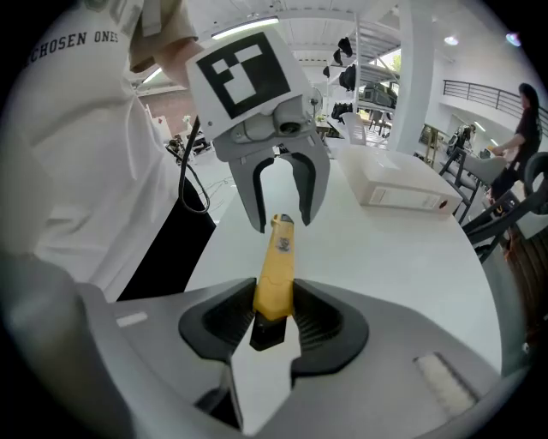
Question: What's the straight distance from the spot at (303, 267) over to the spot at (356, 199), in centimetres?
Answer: 19.0 centimetres

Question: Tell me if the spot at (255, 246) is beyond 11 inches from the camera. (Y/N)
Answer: N

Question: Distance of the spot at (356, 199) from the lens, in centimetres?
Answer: 24.9 centimetres

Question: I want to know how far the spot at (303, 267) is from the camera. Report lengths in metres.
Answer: 0.166 metres

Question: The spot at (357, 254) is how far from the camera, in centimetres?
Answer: 17.0 centimetres

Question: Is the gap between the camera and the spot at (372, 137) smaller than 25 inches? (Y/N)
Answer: N

